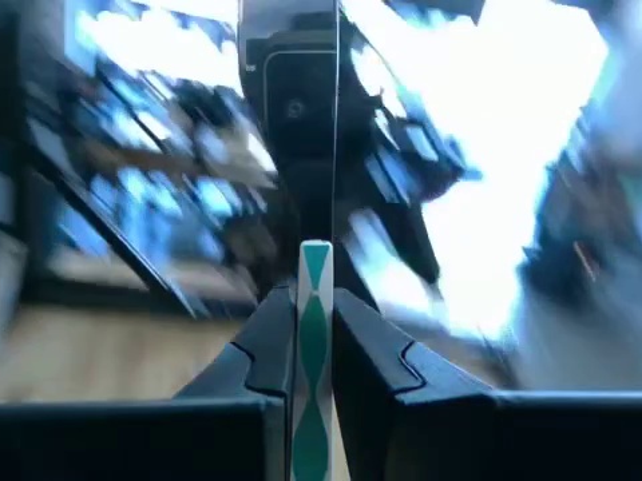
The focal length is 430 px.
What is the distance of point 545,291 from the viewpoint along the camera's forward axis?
3.323 meters

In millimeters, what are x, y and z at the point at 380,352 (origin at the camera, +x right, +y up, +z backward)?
(10, -19, -75)

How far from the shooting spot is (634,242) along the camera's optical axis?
3.136 meters

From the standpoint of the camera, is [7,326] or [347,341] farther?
[7,326]

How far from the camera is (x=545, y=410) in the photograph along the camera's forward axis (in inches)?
1.51

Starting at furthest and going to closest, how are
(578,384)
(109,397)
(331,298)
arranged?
(578,384) > (109,397) > (331,298)

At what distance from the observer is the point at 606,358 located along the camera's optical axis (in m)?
2.807

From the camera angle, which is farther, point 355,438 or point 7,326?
point 7,326

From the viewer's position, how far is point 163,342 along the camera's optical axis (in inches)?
23.18

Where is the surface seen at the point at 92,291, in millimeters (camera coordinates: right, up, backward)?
(-347, -78, -629)

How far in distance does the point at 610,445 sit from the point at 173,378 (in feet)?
1.827

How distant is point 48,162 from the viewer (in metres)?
0.527

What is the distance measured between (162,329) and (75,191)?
0.228m

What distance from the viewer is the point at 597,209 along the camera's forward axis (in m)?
3.176

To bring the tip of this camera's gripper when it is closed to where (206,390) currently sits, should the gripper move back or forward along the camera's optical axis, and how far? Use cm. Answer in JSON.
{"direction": "back", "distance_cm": 5.2}

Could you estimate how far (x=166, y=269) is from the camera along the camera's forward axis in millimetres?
658

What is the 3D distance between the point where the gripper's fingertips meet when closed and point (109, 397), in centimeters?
46.5

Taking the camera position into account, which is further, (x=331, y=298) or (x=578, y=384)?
(x=578, y=384)

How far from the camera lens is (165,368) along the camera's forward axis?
0.543 m

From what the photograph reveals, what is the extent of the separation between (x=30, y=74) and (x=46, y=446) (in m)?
0.615

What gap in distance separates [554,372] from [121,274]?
2532 millimetres

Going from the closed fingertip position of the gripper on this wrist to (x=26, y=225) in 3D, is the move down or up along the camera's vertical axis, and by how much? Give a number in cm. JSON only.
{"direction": "up", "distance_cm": 3.8}

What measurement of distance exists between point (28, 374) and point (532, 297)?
355.2cm

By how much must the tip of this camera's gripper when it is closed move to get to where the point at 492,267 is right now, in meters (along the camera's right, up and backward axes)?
(1.179, -0.171, -3.034)

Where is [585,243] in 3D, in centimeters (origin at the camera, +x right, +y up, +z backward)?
(183.4, -2.3, -322.4)

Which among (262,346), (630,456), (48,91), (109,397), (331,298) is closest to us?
(630,456)

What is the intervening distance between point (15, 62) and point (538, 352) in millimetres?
2901
